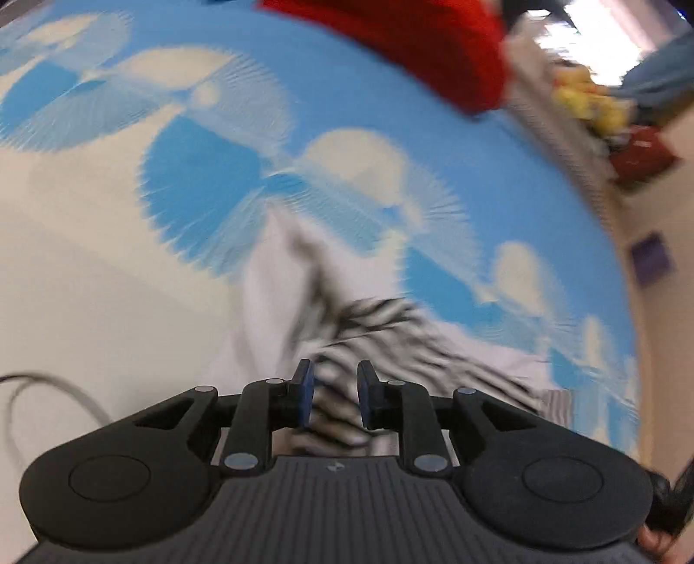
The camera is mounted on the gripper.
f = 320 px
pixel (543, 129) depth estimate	38.3 inches.
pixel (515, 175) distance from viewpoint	24.4 inches.
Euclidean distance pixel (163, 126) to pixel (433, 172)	14.8 inches.
